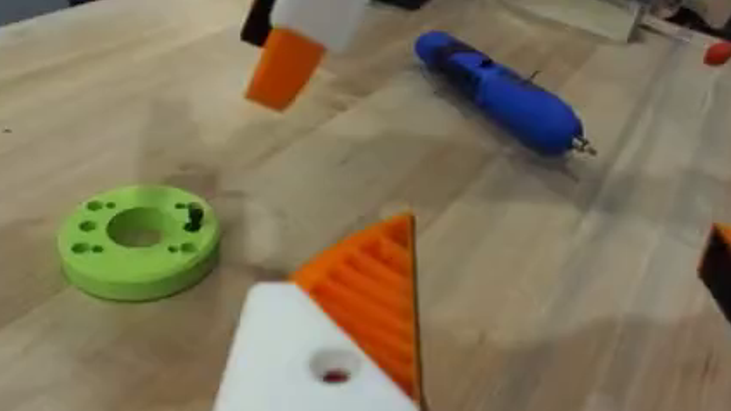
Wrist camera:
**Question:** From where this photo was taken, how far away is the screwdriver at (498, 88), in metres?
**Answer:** 0.560 m.

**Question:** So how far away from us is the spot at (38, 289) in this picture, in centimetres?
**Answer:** Roughly 36.5 cm from the viewpoint.

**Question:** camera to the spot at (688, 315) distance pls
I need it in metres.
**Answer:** Approximately 0.402 m.

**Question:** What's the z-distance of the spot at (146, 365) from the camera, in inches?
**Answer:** Close to 13.1 in.

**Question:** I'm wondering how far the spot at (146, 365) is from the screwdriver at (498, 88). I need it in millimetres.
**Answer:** Looks like 375 mm.

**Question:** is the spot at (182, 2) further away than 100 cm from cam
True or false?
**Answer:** False

